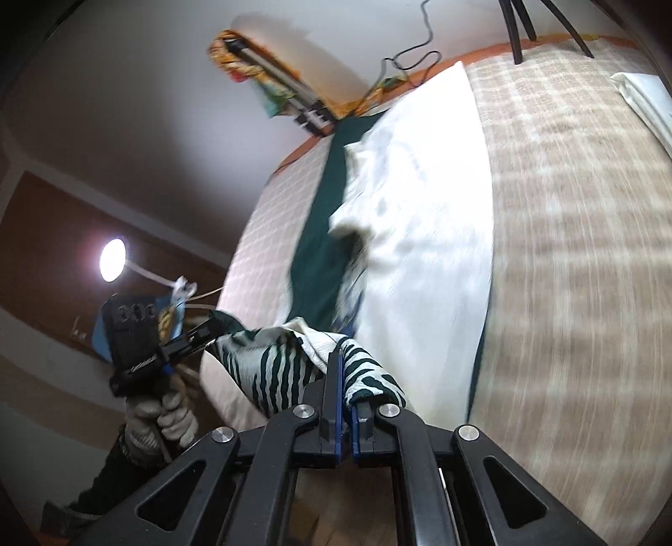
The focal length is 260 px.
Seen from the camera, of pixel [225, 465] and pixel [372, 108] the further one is pixel [372, 108].
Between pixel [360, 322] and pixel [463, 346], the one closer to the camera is pixel [463, 346].
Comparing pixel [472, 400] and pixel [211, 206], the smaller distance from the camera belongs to pixel [472, 400].
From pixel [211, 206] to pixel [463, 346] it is one hundred twenty-three centimetres.
